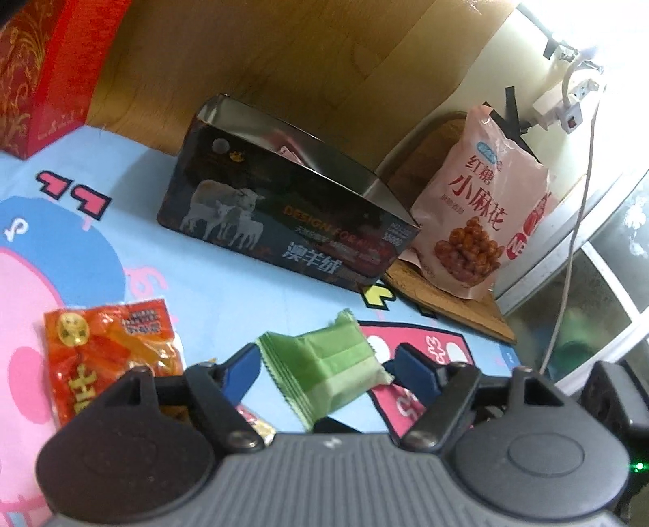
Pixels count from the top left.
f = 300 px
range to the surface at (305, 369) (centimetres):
16.6
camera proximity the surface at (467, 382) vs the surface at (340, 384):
surface at (467, 382)
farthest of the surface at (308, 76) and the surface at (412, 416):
surface at (308, 76)
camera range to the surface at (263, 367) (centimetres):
17.0
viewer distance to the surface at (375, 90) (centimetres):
28.7
